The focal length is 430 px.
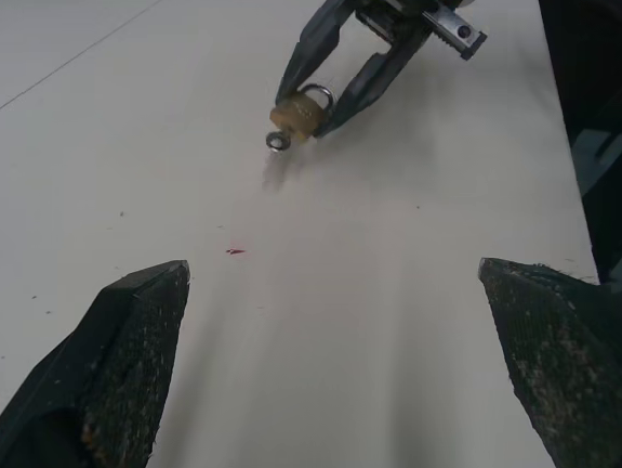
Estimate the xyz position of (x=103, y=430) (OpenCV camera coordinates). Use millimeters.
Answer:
(-30, 28, 60)

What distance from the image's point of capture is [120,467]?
6.4cm

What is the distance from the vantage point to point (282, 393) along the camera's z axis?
154 mm

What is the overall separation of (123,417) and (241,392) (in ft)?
0.304

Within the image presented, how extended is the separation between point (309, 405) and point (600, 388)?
0.105 meters

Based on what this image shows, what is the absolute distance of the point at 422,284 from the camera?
18.8 cm

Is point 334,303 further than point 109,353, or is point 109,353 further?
point 334,303

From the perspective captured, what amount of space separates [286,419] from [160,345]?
81 mm

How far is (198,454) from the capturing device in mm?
139

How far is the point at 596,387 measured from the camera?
6.5cm

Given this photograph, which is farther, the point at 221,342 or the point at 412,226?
the point at 412,226

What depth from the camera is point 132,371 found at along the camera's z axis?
69 millimetres

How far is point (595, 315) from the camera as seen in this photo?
6.9 cm

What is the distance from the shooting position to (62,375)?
59mm

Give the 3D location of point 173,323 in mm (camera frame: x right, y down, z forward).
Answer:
(-30, 19, 92)

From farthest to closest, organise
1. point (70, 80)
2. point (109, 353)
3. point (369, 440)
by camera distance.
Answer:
point (70, 80) → point (369, 440) → point (109, 353)

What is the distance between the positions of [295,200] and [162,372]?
148mm

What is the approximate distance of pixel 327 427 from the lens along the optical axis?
0.146 meters

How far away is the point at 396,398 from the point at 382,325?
30 mm

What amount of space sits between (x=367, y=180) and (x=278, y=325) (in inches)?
3.94

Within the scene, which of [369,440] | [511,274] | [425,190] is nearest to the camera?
[511,274]

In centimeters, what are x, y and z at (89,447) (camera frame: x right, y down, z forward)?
(-3.1, 3.0, 5.7)

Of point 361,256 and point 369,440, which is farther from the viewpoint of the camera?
point 361,256
